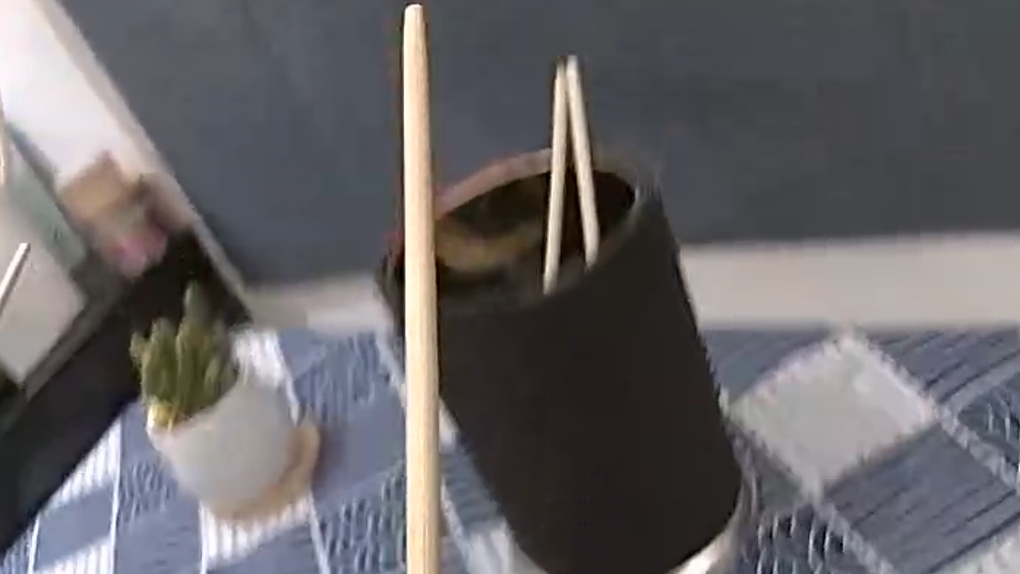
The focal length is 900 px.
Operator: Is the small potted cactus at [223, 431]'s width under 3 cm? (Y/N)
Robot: N
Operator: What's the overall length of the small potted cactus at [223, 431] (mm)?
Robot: About 118 mm
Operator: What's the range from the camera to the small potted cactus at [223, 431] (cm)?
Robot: About 49.4 cm
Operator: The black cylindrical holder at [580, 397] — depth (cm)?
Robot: About 29.9 cm
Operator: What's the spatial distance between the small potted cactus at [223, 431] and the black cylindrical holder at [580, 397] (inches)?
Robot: About 9.9 in
